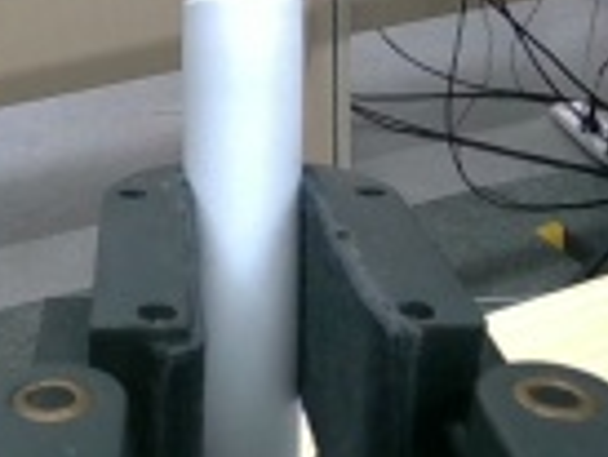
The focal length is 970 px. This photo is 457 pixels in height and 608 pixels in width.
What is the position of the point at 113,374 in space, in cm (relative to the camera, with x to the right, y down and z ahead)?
(-1.5, 1.2, 7.7)

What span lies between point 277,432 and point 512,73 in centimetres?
208.8

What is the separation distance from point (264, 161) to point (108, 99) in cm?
233.5

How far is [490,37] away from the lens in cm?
207.9

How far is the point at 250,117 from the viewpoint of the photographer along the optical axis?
10.2 centimetres

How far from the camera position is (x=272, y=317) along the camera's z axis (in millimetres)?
106

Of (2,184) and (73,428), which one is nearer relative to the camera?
(73,428)

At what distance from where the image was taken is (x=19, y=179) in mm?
2044

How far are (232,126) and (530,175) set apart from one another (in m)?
1.857

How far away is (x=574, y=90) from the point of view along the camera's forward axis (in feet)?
6.734

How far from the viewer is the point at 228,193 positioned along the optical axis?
103 millimetres

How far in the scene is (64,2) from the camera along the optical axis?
1.479m

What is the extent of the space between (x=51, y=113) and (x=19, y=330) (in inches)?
34.14

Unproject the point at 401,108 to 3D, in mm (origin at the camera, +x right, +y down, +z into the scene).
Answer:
(205, -264, 2149)

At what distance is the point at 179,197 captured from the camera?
0.333 ft

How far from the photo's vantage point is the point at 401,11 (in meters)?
1.708

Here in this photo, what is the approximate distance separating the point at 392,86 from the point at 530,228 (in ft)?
1.945

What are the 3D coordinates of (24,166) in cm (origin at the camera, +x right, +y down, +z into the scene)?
(-62.8, -13.9, 209.4)

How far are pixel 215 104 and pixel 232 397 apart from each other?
3.2 centimetres
